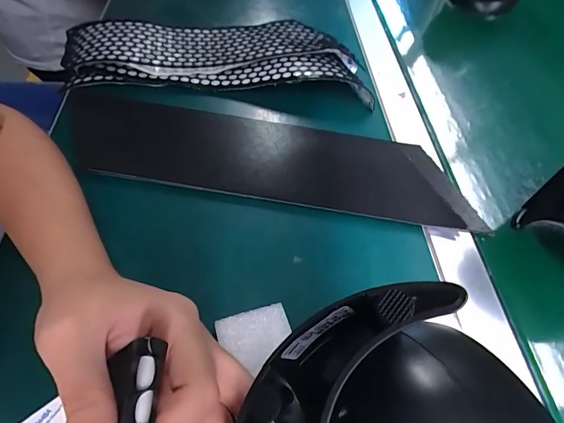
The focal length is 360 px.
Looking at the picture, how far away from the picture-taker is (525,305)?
34.3 cm

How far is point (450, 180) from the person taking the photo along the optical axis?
1.172 feet

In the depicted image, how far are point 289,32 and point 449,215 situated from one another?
28.9 cm

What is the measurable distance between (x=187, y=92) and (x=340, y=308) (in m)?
0.34

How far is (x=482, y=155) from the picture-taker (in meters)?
0.40

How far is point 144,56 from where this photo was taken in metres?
0.40

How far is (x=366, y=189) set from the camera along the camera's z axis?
0.35 meters

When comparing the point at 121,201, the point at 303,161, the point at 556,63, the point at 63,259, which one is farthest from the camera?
the point at 556,63

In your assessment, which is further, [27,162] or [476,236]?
[476,236]

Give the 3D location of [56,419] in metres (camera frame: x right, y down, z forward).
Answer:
(-0.135, 0.124, 0.210)

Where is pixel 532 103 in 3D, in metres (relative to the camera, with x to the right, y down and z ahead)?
(0.545, -0.237, 0.802)

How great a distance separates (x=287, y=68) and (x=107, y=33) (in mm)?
213

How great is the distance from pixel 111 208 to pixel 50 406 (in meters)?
0.15

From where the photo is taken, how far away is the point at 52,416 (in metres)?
0.21

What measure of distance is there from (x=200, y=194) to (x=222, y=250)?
0.176ft

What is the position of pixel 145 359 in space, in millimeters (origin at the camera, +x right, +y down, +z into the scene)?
(-45, 49, 118)

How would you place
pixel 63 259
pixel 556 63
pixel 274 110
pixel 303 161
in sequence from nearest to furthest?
pixel 63 259, pixel 303 161, pixel 274 110, pixel 556 63

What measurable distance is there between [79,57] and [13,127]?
0.525ft

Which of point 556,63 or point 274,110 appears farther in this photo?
point 556,63

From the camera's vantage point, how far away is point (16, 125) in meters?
0.26

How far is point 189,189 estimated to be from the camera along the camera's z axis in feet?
1.04

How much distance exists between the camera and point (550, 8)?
0.64 m
